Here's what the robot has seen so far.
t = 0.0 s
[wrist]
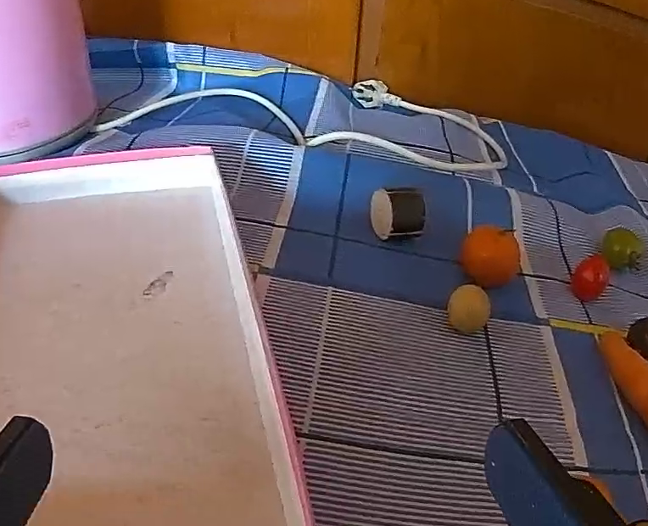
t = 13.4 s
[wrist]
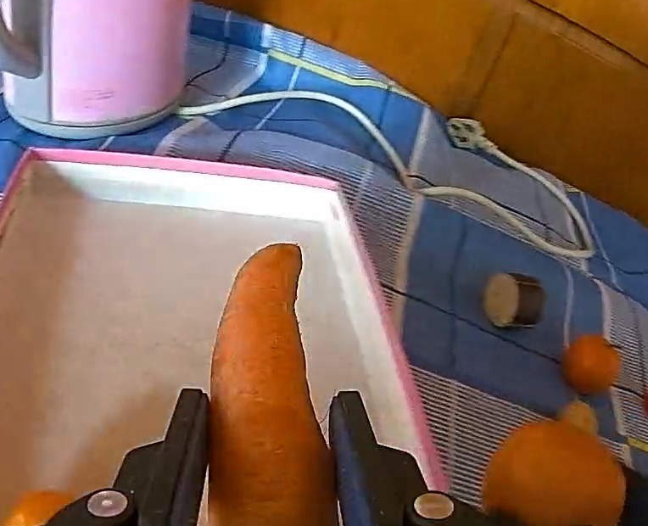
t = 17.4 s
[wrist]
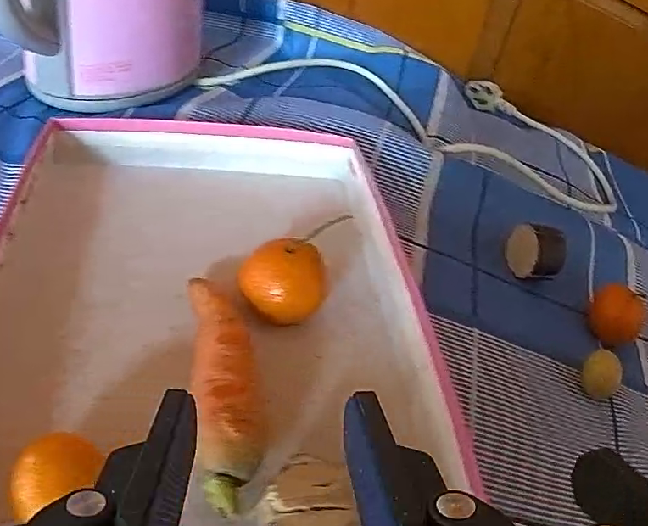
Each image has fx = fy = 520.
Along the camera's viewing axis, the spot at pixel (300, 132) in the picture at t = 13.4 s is 387 mm out.
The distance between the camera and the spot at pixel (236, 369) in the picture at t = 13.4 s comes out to 117 mm.
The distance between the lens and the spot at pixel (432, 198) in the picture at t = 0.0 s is 369 mm.
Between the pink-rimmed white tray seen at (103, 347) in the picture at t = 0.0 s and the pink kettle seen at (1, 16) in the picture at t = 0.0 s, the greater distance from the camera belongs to the pink kettle.
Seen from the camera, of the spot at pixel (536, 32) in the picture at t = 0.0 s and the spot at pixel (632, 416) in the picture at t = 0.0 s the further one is the spot at pixel (536, 32) in the picture at t = 0.0 s.
